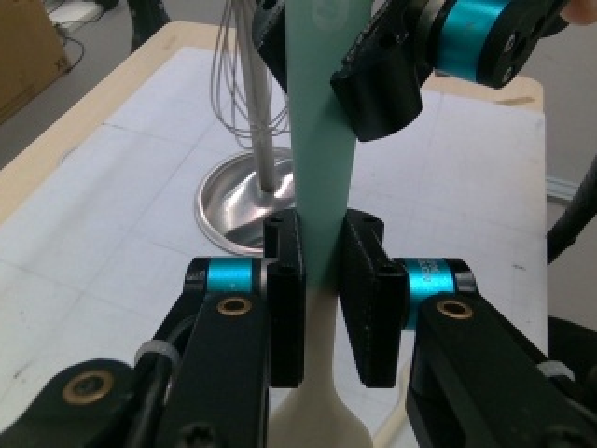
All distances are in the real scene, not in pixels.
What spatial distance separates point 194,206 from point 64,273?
0.134m

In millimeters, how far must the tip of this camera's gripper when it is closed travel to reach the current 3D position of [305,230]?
27

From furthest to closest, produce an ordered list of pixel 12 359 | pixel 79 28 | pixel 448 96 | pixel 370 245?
1. pixel 79 28
2. pixel 448 96
3. pixel 12 359
4. pixel 370 245

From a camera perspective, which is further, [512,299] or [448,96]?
[448,96]

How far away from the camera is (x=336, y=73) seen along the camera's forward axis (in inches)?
3.09

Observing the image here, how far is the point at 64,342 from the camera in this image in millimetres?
318

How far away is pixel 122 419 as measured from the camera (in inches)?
2.01

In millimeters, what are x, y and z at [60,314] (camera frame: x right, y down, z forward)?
(-202, 77, 333)

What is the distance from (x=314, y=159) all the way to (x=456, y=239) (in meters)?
0.333

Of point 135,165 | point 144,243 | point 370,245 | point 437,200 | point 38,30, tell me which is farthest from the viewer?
point 38,30

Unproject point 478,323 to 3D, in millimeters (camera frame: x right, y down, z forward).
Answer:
(29, 16, 66)

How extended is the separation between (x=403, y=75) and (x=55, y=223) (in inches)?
15.76

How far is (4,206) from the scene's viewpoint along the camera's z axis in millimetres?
418

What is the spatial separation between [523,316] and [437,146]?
207mm

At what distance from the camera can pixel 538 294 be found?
34.7 centimetres

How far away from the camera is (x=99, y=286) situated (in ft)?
1.149

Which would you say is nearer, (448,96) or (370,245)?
(370,245)

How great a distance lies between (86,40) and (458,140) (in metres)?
1.963

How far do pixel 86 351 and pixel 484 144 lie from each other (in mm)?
447

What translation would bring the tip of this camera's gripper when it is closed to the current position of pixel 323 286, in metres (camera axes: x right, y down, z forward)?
(0.001, 0.007, -0.019)

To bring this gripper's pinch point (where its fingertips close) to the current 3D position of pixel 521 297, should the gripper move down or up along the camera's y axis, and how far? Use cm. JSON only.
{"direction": "down", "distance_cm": 5.4}

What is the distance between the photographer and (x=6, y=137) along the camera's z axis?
1429mm

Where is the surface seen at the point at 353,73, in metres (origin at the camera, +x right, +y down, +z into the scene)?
(0.011, -0.029, 0.079)

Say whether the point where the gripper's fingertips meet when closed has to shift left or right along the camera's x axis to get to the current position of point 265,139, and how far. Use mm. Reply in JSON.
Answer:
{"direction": "left", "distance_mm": 33}

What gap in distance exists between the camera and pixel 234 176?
1.389 ft

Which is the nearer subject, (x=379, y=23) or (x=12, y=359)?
(x=379, y=23)

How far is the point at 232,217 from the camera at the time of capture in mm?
393
